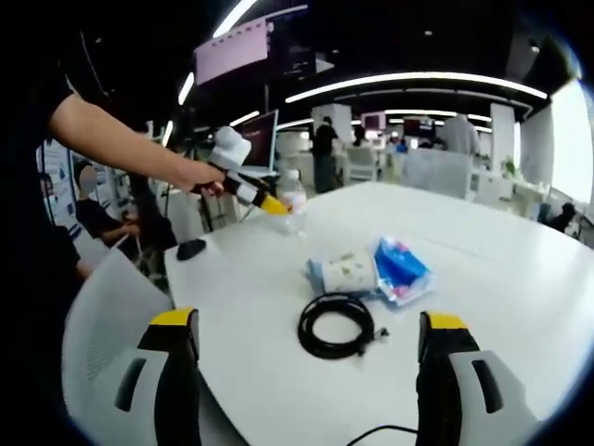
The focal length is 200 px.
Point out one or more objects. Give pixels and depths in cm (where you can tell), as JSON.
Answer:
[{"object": "coiled black cable", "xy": [336, 326]}, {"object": "paper cup", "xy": [345, 271], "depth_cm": 28.6}, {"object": "blue packet", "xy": [399, 267], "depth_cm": 31.0}]

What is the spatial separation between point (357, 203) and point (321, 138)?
3054 millimetres

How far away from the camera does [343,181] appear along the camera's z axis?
3.650 m

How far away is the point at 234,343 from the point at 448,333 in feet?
0.884

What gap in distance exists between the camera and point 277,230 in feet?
1.932

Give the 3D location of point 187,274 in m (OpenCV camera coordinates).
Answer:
(-0.280, 0.113, 0.395)

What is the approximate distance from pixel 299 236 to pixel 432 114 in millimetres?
5864

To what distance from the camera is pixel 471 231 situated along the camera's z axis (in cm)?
46.9

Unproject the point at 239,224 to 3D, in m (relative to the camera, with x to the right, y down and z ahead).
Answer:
(-0.230, -0.008, 0.663)

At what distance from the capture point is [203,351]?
21.5 cm

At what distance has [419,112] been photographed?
4211 millimetres

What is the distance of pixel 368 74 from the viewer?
10.053 feet

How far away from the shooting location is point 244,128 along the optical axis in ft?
2.810

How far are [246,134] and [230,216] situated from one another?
1419 mm

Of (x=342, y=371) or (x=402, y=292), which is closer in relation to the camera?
(x=342, y=371)

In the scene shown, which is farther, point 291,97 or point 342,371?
point 291,97

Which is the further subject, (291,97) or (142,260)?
(291,97)

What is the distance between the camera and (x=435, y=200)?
781 millimetres
